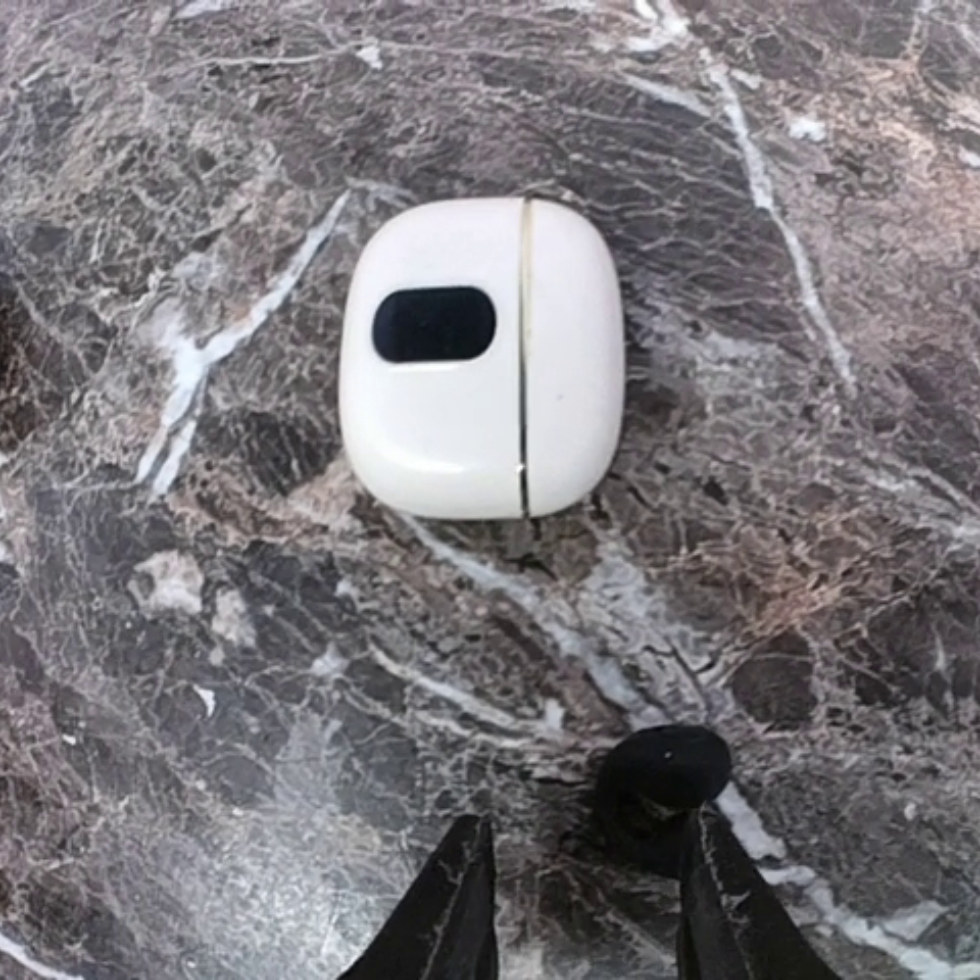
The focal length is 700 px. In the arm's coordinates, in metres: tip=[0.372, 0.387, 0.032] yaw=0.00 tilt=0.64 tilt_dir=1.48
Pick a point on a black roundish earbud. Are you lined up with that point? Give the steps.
Black roundish earbud: at (662, 774)
Going straight down, the gripper lands at: (580, 816)
Gap right in the image ≈ 0.014 m
Gap up in the image ≈ 0.007 m
Image right, in the arm's axes = (cos(yaw), sin(yaw)) = (cos(0.00), sin(0.00)) = (1.000, 0.000)
Image up, in the arm's axes = (-sin(yaw), cos(yaw)) = (0.000, 1.000)
Move = gap right × image right + gap up × image up = 0.014 × (1.000, 0.000) + 0.007 × (0.000, 1.000) = (0.014, 0.007) m
New position = tip + move = (0.372, 0.387) + (0.014, 0.007) = (0.386, 0.394) m
Length of the move = √(0.014² + 0.007²) = 0.016 m
Lined up (within 0.02 m)? 0.016 < 0.02, so yes
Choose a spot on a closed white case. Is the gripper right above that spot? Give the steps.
Closed white case: at (482, 358)
Going straight down, the gripper lands at: (580, 816)
Gap right in the image ≈ -0.015 m
Gap up in the image ≈ 0.071 m
Image right, in the arm's axes = (cos(yaw), sin(yaw)) = (cos(0.00), sin(0.00)) = (1.000, 0.000)
Image up, in the arm's axes = (-sin(yaw), cos(yaw)) = (0.000, 1.000)
Move = gap right × image right + gap up × image up = -0.015 × (1.000, 0.000) + 0.071 × (0.000, 1.000) = (-0.015, 0.071) m
New position = tip + move = (0.372, 0.387) + (-0.015, 0.071) = (0.357, 0.458) m
Length of the move = √((-0.015)² + 0.071²) = 0.073 m
Lined up (within 0.02 m)? 0.073 ≥ 0.02, so no
